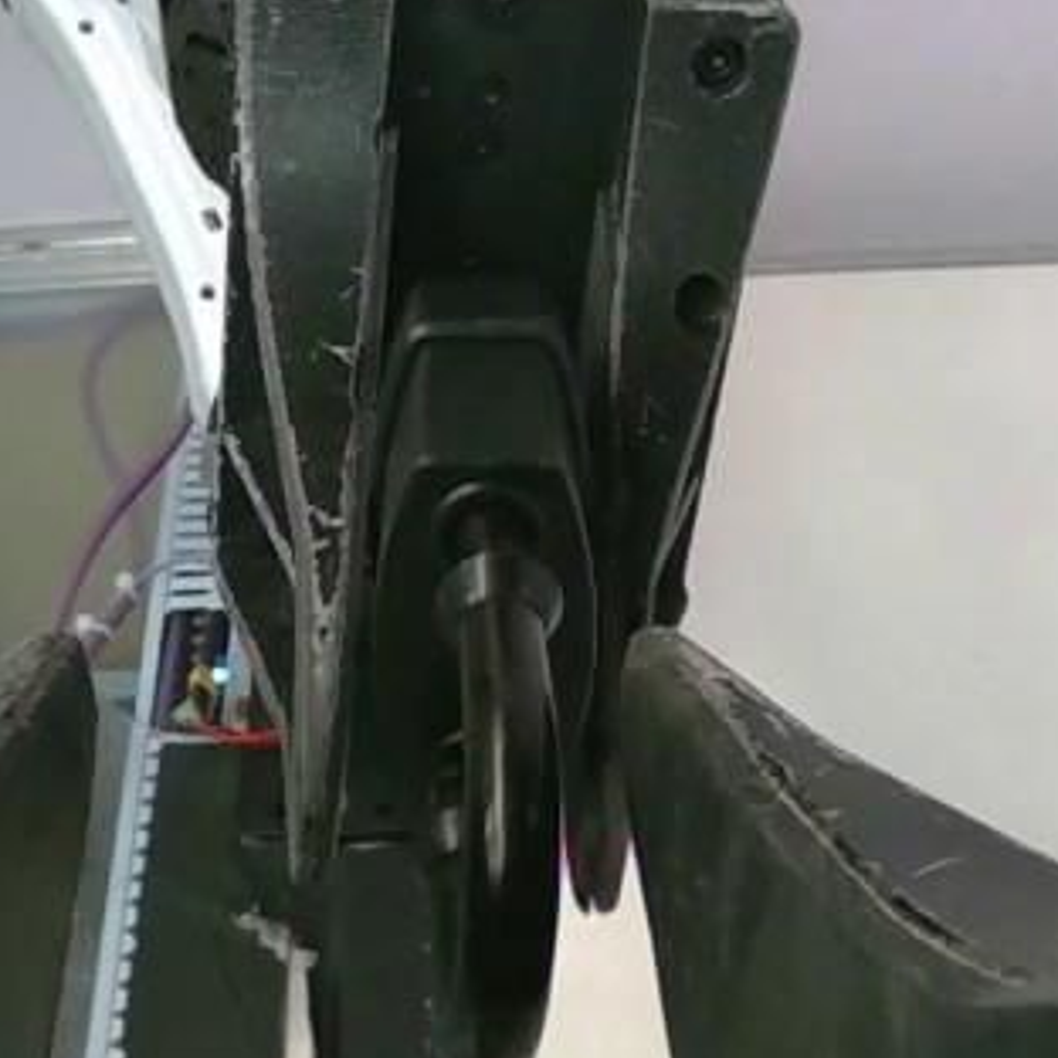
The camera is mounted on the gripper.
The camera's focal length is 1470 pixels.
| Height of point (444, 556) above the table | 372 mm. |
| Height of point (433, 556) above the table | 372 mm. |
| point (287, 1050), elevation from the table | 0 mm. |
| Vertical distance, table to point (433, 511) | 376 mm. |
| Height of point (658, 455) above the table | 352 mm. |
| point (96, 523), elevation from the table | 0 mm. |
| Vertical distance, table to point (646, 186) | 378 mm. |
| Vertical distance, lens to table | 496 mm. |
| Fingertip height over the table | 377 mm. |
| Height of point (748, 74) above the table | 388 mm. |
